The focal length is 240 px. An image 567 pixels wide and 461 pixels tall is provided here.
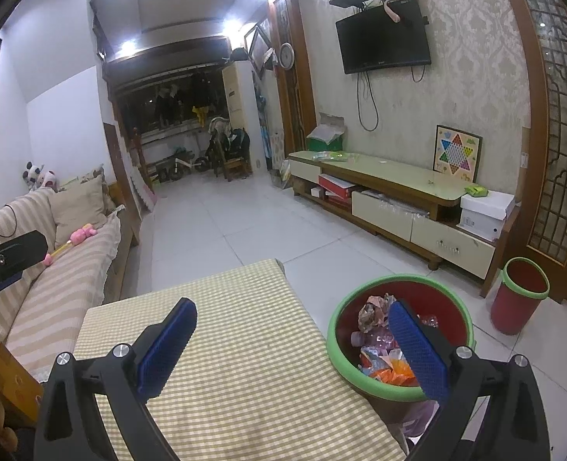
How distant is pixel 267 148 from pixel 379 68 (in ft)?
7.10

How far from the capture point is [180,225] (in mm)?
2078

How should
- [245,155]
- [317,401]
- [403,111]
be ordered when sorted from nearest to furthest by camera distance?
1. [317,401]
2. [403,111]
3. [245,155]

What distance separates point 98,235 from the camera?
1106 millimetres

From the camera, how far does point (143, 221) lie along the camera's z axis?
7.690 feet

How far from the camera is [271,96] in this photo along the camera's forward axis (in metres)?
2.73

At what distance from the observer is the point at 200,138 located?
169.41 inches

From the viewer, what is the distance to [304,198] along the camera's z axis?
2174 mm

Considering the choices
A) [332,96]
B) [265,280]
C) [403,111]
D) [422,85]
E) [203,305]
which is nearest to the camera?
[203,305]

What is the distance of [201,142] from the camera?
434.0cm

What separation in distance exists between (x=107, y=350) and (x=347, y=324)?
490 millimetres

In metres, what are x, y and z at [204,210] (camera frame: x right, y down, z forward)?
(-0.793, -0.200, 2.294)

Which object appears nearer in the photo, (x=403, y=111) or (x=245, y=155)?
(x=403, y=111)

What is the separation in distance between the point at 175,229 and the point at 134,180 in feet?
3.49

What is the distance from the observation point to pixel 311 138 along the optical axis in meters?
2.02

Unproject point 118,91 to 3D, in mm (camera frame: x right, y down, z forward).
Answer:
(-2841, -2381, 2818)

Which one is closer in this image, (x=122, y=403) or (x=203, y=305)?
(x=122, y=403)

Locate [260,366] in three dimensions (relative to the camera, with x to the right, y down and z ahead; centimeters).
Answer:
(-3.6, 20.6, 32.1)

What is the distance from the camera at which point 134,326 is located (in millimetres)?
409

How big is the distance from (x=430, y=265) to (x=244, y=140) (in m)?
2.70

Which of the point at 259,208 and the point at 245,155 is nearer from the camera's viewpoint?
the point at 259,208

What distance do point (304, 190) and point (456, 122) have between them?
4.474 feet

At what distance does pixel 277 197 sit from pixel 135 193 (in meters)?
1.67
